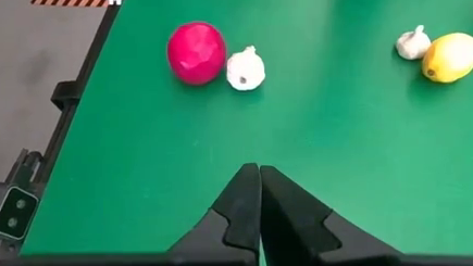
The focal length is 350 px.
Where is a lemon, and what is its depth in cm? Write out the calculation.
Pixel: (452, 55)
Endpoints: (439, 81), (463, 33)
Size in pixels = sqrt((463 - 439)**2 + (81 - 33)**2) = 54 px
Actual size ~ 5.6 cm
Distance = focal length * actual size / size in pixels = 350 * 5.6 / 54 = 36.3 cm
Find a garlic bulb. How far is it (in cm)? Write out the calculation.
Pixel: (245, 63)
Endpoints: (236, 53), (254, 88)
Size in pixels = sqrt((254 - 236)**2 + (88 - 53)**2) = 39 px
Actual size ~ 4.3 cm
Distance = focal length * actual size / size in pixels = 350 * 4.3 / 39 = 38.6 cm
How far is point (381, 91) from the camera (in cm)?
39.6
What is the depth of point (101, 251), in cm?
33.3
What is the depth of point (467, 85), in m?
0.391
